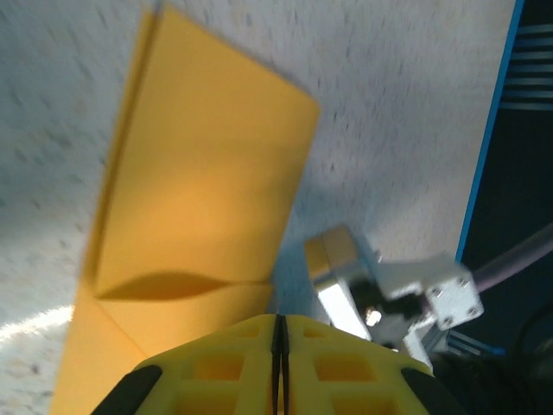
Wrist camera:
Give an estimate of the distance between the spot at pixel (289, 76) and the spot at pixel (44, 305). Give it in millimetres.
About 138 mm.
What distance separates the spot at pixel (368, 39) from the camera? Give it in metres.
About 0.208 m.
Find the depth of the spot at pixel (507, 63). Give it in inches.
About 20.7 in.
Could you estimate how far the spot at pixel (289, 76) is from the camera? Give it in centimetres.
Its depth is about 16.5 cm.
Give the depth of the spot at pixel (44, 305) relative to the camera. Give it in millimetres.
108 mm or so.
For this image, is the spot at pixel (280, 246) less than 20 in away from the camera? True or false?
true
